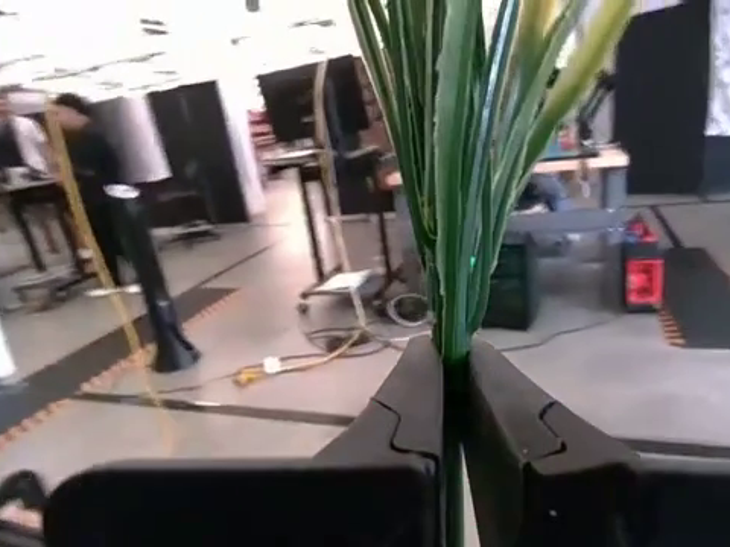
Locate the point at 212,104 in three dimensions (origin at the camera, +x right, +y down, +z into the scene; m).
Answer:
(-1.707, -1.912, 5.716)

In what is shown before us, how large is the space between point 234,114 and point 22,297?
2.863 m

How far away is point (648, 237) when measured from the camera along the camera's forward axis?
2.534 metres

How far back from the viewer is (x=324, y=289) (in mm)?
3325

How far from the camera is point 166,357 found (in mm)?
2825

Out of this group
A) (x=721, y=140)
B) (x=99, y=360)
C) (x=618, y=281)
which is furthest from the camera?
(x=721, y=140)

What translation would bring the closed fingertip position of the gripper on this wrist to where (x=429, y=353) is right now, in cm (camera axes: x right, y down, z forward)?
(-0.7, -0.4, -1.3)

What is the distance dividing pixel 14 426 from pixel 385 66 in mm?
3059

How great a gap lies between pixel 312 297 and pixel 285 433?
152.1 cm

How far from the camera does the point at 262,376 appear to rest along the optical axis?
2.613m

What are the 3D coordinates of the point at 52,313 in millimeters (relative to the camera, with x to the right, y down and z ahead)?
(-2499, 326, 4143)

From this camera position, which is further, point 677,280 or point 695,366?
point 677,280

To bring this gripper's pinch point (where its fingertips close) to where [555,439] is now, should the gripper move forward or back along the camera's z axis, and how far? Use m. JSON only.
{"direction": "back", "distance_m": 0.047}

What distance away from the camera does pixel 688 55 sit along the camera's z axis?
432.1 cm

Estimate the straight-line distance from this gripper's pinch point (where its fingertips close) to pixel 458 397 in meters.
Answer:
0.018

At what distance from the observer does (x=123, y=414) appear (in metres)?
2.466

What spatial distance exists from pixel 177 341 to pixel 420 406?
2981mm

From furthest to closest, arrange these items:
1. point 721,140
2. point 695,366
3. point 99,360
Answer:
1. point 721,140
2. point 99,360
3. point 695,366

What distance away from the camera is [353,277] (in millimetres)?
3402

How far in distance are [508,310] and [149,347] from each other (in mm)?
2205

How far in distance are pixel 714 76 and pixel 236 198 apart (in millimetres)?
5176

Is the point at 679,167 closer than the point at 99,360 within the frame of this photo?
No

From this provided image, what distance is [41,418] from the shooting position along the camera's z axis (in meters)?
2.540

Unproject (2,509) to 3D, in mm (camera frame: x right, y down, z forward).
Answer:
(-378, 248, 542)

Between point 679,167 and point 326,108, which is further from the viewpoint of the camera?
point 679,167

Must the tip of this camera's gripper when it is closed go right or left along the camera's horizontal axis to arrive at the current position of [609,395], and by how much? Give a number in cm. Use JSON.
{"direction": "right", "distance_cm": 98.3}

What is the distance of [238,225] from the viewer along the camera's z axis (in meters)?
6.250
